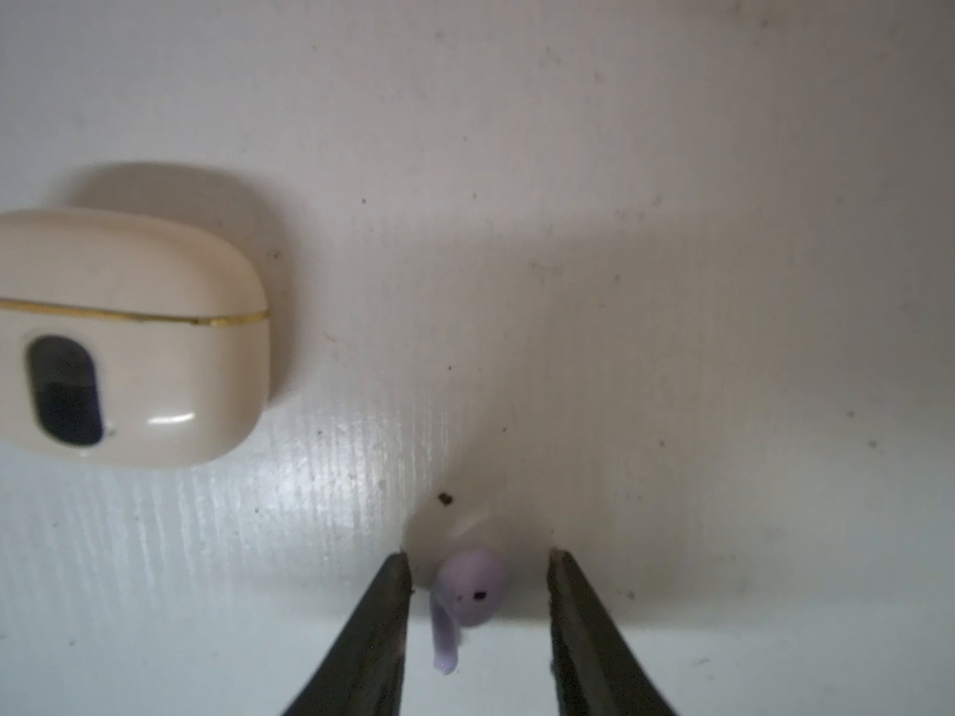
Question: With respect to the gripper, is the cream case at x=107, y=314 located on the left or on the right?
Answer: For the cream case at x=107, y=314, it's left.

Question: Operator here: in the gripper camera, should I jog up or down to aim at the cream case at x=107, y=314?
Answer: Looks like up.

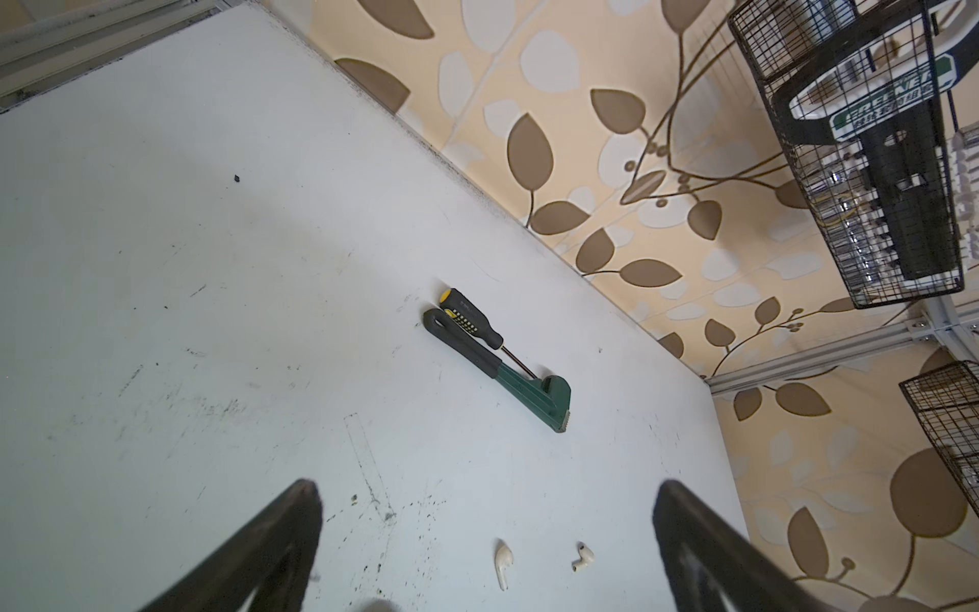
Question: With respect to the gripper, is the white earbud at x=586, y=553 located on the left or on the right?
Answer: For the white earbud at x=586, y=553, it's right.

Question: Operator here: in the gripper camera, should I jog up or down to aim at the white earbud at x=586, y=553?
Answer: Looks like down.

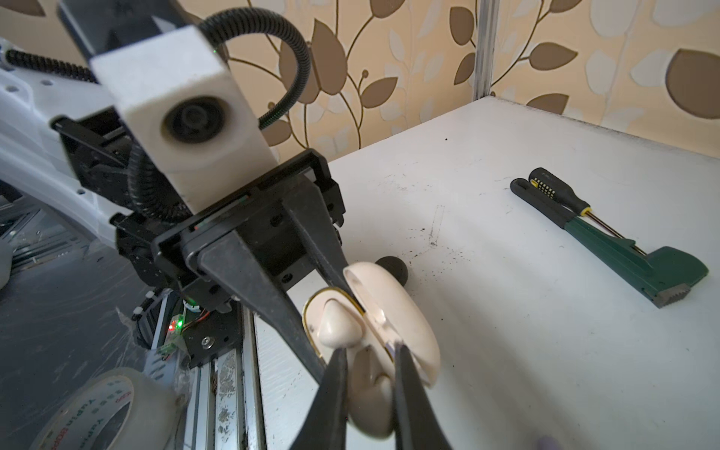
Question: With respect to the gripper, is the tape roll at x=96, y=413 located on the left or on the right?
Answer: For the tape roll at x=96, y=413, it's left.

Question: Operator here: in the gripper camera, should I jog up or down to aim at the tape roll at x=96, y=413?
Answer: Looks like down.

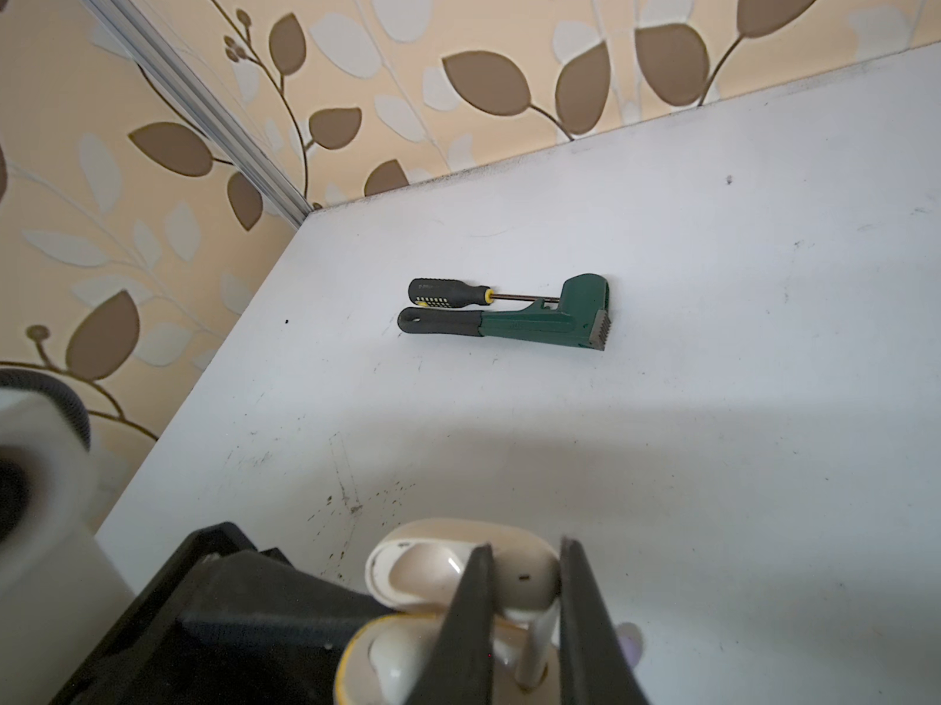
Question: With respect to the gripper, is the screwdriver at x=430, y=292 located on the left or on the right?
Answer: For the screwdriver at x=430, y=292, it's left.

